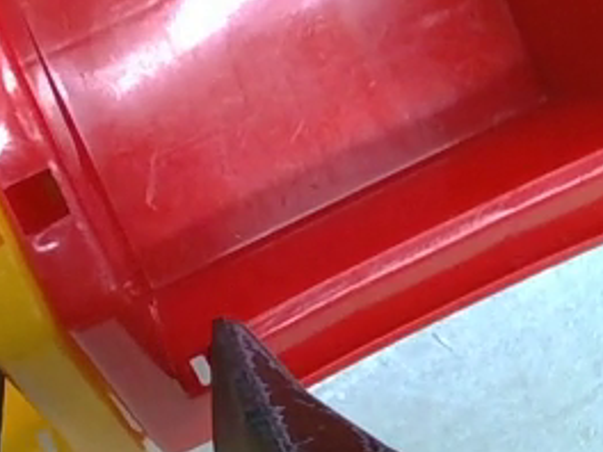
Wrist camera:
How far are the point at (394, 268) and the point at (314, 272) from each other? [centimeters]
Answer: 1.5
How far are the point at (467, 190) and the point at (400, 165) from each other? [centimeters]
Answer: 2.8
How far are the point at (295, 323) and the point at (12, 1) from each other? [centimeters]
Answer: 8.7
depth of the point at (394, 268)
[centimeters]
Answer: 15.6
distance camera the point at (314, 272)
[centimeters]
Answer: 16.2
What depth would a depth sensor at the camera report for the point at (467, 190)? [centimeters]
Answer: 16.8
